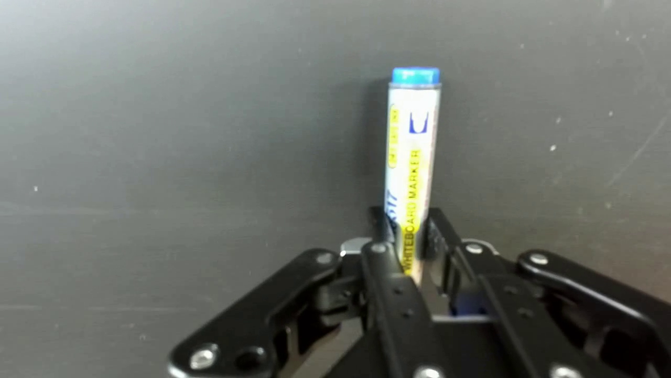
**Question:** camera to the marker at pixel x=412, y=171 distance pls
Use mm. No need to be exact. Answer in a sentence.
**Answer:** It's roughly 149 mm from the lens.

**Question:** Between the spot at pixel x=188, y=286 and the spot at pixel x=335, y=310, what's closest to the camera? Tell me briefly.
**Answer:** Looks like the spot at pixel x=335, y=310.

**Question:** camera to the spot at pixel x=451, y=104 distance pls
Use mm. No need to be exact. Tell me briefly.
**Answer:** 170 mm or so.

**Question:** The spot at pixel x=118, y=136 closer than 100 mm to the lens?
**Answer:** No

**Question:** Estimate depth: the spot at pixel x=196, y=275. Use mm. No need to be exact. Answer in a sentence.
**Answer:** I'd estimate 198 mm.

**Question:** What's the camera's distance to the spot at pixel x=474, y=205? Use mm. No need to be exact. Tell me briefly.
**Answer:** 192 mm.

